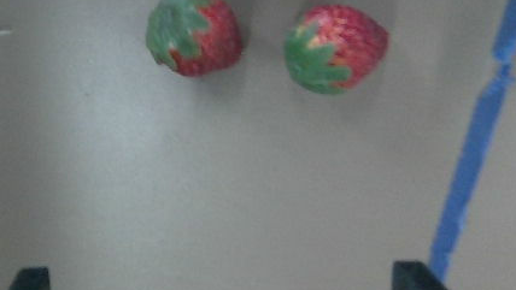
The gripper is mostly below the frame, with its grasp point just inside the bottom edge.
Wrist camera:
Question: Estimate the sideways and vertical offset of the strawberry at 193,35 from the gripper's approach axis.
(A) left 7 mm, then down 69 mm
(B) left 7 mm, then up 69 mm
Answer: B

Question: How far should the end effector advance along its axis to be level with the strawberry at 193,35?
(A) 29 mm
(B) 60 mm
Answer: A

